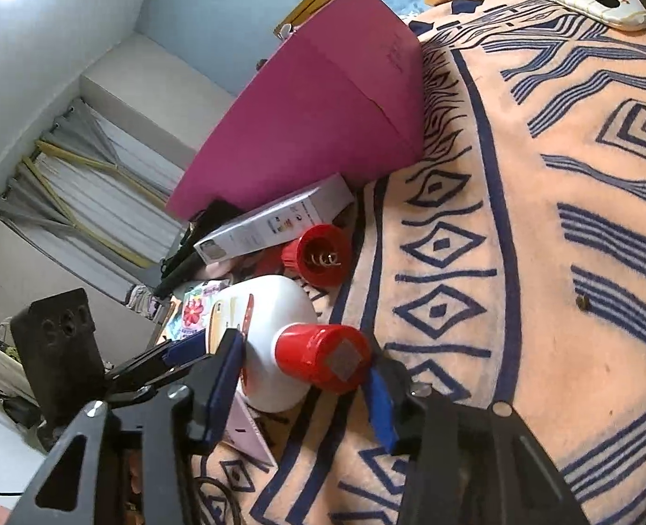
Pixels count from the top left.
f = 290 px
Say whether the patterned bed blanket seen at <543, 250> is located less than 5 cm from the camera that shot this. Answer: Nope
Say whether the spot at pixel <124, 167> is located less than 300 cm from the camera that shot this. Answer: Yep
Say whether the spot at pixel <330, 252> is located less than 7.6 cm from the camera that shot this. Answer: Nope
